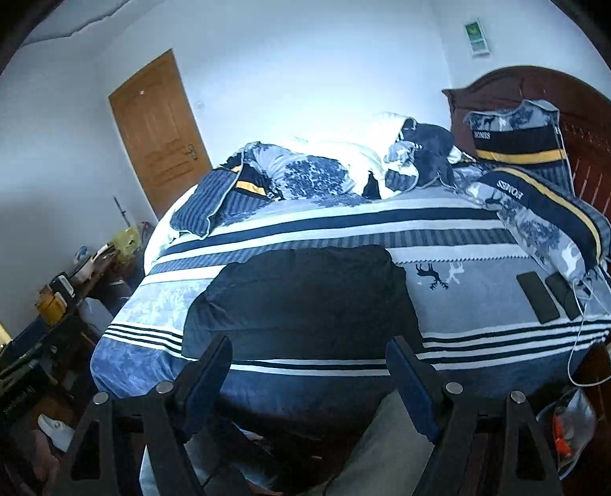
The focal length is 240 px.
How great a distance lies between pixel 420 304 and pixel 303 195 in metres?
0.82

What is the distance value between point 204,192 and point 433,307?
3.874 feet

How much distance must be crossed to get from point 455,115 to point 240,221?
1.89 metres

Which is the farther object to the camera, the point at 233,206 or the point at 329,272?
the point at 233,206

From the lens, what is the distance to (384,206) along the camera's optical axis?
91.8 centimetres

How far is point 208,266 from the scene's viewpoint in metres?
0.88

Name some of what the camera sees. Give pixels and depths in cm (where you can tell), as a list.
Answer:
- blue-and-white striped bedspread (461, 310): 44.9 cm
- dark folded garment (302, 298): 48.9 cm
- heaped blue-and-white quilt (322, 167): 109.2 cm
- dark wooden headboard (588, 111)

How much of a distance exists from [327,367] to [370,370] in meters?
0.08

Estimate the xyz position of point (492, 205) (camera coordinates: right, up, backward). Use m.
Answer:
(0.725, 0.188, -0.738)

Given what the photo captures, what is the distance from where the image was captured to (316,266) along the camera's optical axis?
558 mm

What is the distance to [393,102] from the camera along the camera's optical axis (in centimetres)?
174.4

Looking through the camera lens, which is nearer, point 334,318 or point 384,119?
point 334,318

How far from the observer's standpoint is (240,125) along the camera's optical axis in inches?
77.72

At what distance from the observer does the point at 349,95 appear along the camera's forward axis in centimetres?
176.1

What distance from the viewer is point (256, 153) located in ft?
4.11

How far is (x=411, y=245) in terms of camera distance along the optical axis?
26.69 inches

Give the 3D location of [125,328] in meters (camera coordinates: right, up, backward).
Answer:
(-0.657, -0.273, -0.671)

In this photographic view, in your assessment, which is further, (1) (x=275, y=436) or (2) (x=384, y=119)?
(2) (x=384, y=119)
